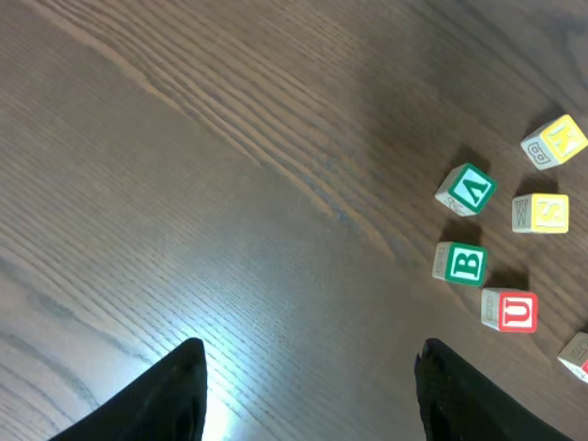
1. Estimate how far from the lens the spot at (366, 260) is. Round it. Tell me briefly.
Somewhere near 13 inches.
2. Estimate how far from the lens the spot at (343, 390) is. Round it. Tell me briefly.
Somewhere near 13 inches.
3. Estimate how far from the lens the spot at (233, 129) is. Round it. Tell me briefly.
Somewhere near 13 inches.
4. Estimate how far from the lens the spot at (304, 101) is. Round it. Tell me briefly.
Somewhere near 13 inches.
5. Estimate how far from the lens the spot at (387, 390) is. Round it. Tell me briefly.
Somewhere near 13 inches.
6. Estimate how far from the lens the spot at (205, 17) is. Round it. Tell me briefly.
Somewhere near 14 inches.
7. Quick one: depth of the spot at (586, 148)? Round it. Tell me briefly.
Depth: 13 inches.
